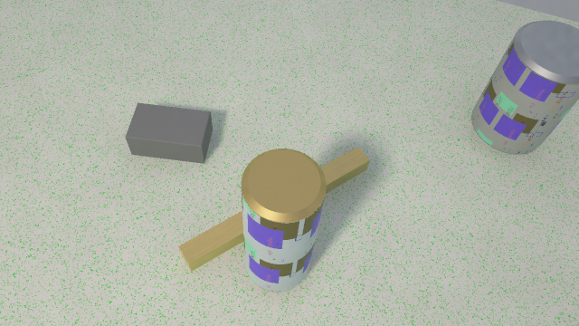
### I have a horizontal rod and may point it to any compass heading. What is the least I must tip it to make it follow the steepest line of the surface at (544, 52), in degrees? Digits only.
0

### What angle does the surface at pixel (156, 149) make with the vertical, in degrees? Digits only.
0

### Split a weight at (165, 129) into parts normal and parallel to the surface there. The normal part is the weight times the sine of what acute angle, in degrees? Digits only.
90

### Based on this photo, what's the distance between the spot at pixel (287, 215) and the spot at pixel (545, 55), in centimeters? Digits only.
27.2

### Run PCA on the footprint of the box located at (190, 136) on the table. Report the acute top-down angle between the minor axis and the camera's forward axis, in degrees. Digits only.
7

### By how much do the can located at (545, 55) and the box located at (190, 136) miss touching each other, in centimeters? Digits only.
26.0

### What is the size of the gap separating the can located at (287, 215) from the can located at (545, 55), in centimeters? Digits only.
21.4

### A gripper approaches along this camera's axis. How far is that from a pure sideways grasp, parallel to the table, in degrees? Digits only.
57

